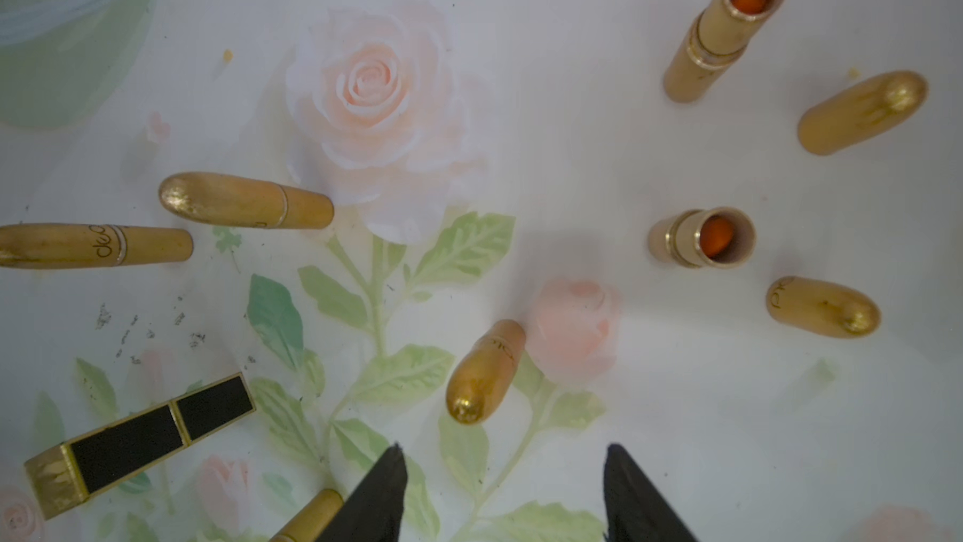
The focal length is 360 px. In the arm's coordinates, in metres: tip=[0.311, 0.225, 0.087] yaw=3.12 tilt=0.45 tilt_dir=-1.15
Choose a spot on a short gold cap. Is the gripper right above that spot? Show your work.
Short gold cap: at (484, 369)
Spot straight below the gripper: (538, 357)
Offset right in the image ~ -0.011 m
Offset up in the image ~ 0.016 m (measured in the arm's xy plane; from this camera angle, the point appears below the landing spot)
Image right, in the arm's axes = (cos(yaw), sin(yaw)) = (cos(3.12), sin(3.12)) = (-1.000, 0.022)
Image up, in the arm's axes = (-sin(yaw), cos(yaw)) = (-0.022, -1.000)
Move = offset right * image right + offset up * image up = -0.011 * (-1.000, 0.022) + 0.016 * (-0.022, -1.000) = (0.011, -0.016) m
New position = tip + move = (0.311, 0.225) + (0.011, -0.016) = (0.322, 0.209) m
Length of the move = sqrt(0.011**2 + (-0.016)**2) = 0.019 m
Lined up (within 0.02 m)? 0.019 < 0.02, so yes
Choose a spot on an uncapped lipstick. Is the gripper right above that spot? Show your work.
Uncapped lipstick: at (703, 239)
Spot straight below the gripper: (538, 357)
Offset right in the image ~ 0.054 m
Offset up in the image ~ 0.055 m
Image right, in the arm's axes = (cos(yaw), sin(yaw)) = (cos(3.12), sin(3.12)) = (-1.000, 0.022)
Image up, in the arm's axes = (-sin(yaw), cos(yaw)) = (-0.022, -1.000)
Move = offset right * image right + offset up * image up = 0.054 * (-1.000, 0.022) + 0.055 * (-0.022, -1.000) = (-0.055, -0.054) m
New position = tip + move = (0.311, 0.225) + (-0.055, -0.054) = (0.256, 0.171) m
Length of the move = sqrt((-0.055)**2 + (-0.054)**2) = 0.077 m
Lined up (within 0.02 m)? 0.077 >= 0.02, so no
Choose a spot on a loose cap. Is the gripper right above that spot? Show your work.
Loose cap: at (823, 307)
Spot straight below the gripper: (538, 357)
Offset right in the image ~ 0.101 m
Offset up in the image ~ 0.034 m
Image right, in the arm's axes = (cos(yaw), sin(yaw)) = (cos(3.12), sin(3.12)) = (-1.000, 0.022)
Image up, in the arm's axes = (-sin(yaw), cos(yaw)) = (-0.022, -1.000)
Move = offset right * image right + offset up * image up = 0.101 * (-1.000, 0.022) + 0.034 * (-0.022, -1.000) = (-0.102, -0.032) m
New position = tip + move = (0.311, 0.225) + (-0.102, -0.032) = (0.209, 0.193) m
Length of the move = sqrt((-0.102)**2 + (-0.032)**2) = 0.107 m
Lined up (within 0.02 m)? 0.107 >= 0.02, so no
